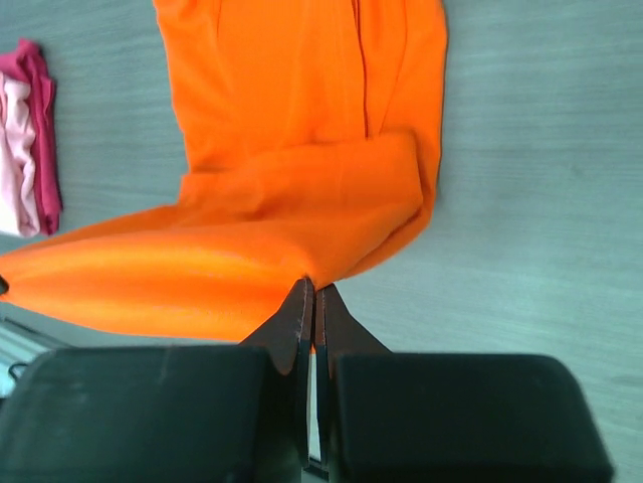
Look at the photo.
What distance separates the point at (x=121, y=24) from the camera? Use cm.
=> about 39.0 centimeters
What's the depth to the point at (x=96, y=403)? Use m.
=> about 0.031 meters
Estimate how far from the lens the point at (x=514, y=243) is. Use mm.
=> about 251 millimeters
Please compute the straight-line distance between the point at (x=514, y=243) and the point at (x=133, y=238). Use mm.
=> about 226 millimeters
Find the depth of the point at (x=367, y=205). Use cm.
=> about 26.9 centimeters
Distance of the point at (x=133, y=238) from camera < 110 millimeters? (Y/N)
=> N
